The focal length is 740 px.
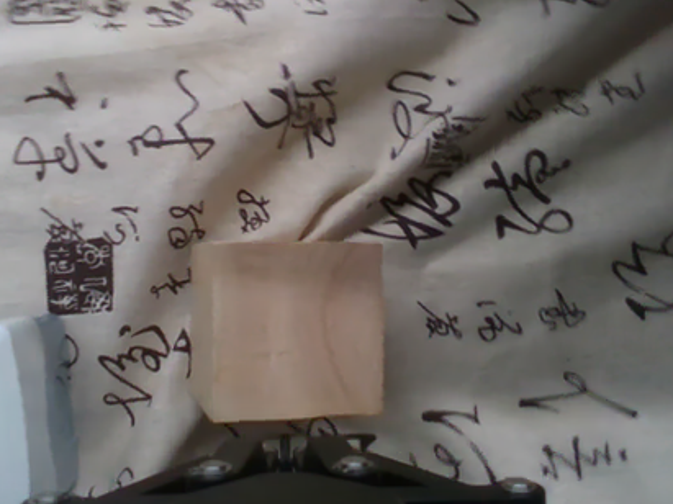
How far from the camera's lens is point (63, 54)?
304 millimetres

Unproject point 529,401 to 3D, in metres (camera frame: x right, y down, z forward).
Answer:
(0.083, 0.065, 0.327)

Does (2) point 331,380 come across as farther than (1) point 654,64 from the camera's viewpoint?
No

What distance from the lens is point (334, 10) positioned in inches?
12.48

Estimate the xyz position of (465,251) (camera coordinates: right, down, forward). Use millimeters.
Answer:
(56, 0, 324)

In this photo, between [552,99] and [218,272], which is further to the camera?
[552,99]

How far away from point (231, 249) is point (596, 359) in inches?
6.93

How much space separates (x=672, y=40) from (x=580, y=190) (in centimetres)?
8.0

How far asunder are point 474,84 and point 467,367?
0.123m

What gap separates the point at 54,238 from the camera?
11.81 inches

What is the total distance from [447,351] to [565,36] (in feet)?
0.482

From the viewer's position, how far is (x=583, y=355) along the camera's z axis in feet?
1.083

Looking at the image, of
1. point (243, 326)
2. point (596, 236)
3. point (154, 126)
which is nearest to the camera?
point (243, 326)

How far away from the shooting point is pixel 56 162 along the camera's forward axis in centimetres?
30.2

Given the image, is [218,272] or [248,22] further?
[248,22]

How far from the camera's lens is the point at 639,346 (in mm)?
334

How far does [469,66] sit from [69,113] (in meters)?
0.172

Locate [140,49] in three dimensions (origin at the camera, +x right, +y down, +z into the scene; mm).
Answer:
(-83, -85, 307)

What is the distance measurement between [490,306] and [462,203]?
0.046 metres

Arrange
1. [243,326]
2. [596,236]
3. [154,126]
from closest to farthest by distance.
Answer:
1. [243,326]
2. [154,126]
3. [596,236]

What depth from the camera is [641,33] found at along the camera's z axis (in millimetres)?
335

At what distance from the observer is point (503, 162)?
1.070 ft

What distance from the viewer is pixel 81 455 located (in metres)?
0.297
